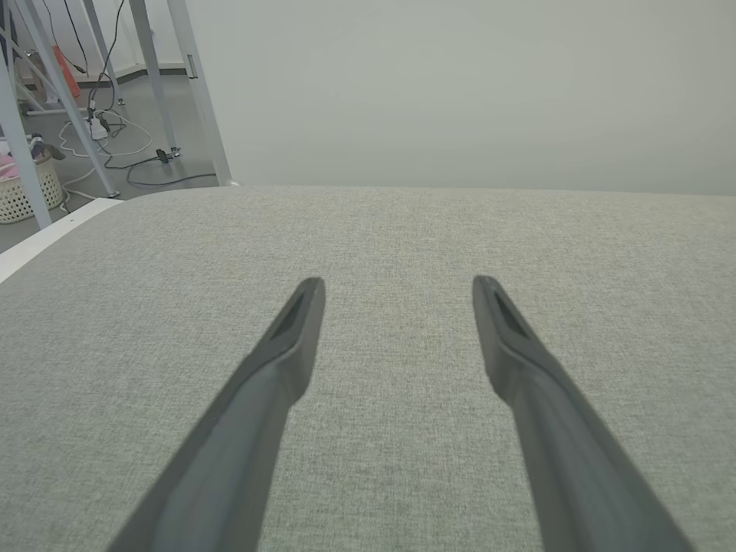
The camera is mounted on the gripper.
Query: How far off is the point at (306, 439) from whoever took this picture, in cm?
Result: 18.0 cm
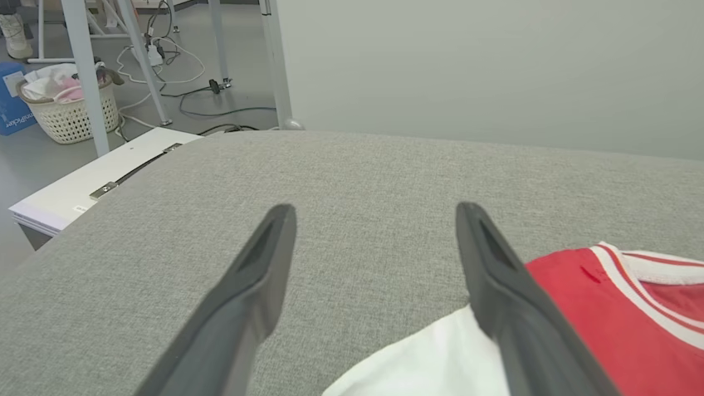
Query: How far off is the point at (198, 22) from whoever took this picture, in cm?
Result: 242.5 cm
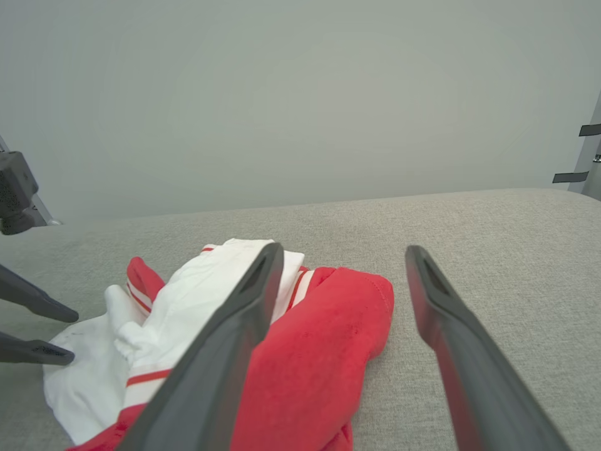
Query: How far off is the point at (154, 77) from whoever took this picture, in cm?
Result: 55.9 cm
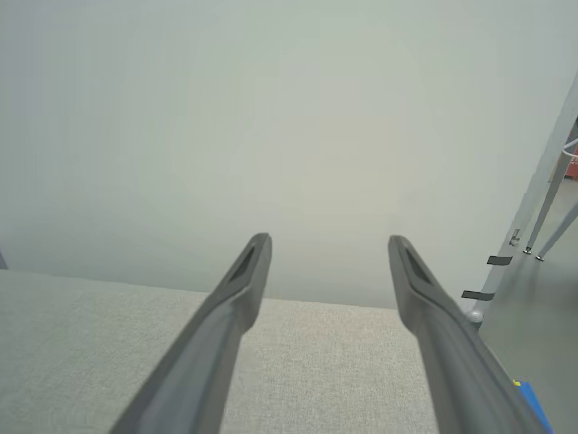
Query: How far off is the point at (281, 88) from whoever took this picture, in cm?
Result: 46.3 cm
